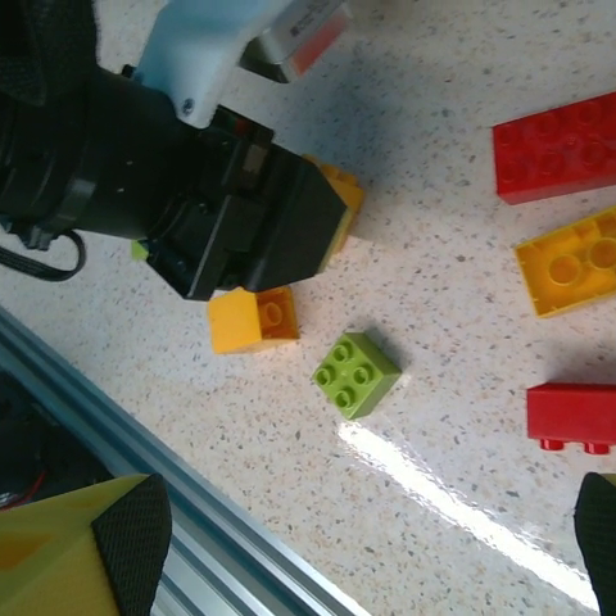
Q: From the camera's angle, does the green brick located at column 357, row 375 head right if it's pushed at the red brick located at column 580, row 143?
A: yes
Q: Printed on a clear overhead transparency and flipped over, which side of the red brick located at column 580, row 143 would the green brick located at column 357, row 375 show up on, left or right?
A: right
